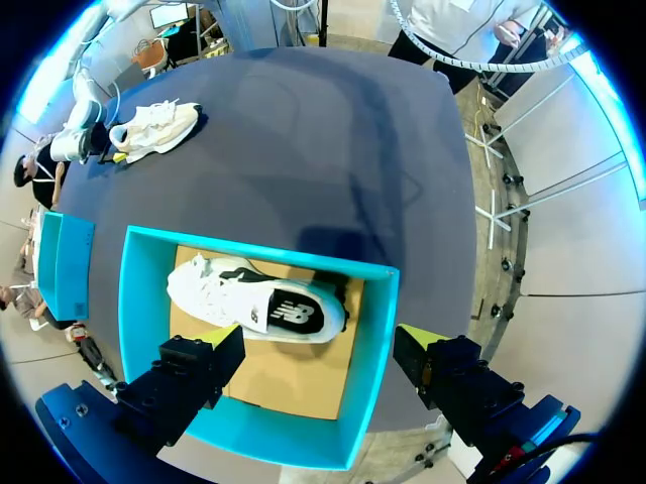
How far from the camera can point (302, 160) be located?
37.9cm

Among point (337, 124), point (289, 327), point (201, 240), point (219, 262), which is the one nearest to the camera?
point (201, 240)

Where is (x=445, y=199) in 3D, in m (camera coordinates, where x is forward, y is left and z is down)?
(0.370, -0.251, -0.097)

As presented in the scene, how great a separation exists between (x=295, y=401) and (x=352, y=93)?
0.666 meters

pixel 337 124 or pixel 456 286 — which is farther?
pixel 337 124

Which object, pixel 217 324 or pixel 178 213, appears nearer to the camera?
pixel 217 324

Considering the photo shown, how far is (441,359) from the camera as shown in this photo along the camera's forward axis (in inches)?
2.47

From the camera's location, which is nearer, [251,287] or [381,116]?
[251,287]

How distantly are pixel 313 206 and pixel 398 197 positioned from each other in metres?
0.157

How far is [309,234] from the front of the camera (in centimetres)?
35.9

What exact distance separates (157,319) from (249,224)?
0.259 m

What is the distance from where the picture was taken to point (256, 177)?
37.5cm

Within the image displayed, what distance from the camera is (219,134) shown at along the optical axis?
39.1cm

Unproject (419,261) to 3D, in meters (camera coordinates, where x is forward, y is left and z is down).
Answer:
(0.353, -0.176, 0.026)

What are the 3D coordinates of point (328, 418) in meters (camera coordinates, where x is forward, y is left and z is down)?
(0.307, -0.014, 0.326)

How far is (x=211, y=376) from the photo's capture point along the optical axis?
6.7 cm

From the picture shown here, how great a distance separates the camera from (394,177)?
375 millimetres

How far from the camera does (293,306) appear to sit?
299mm

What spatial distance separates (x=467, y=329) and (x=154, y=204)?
725mm

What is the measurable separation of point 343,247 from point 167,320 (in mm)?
374

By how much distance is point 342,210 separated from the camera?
365 millimetres

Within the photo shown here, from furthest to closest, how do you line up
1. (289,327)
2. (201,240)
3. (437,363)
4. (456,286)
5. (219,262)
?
(456,286)
(219,262)
(289,327)
(201,240)
(437,363)

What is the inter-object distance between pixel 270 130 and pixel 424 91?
0.430 meters
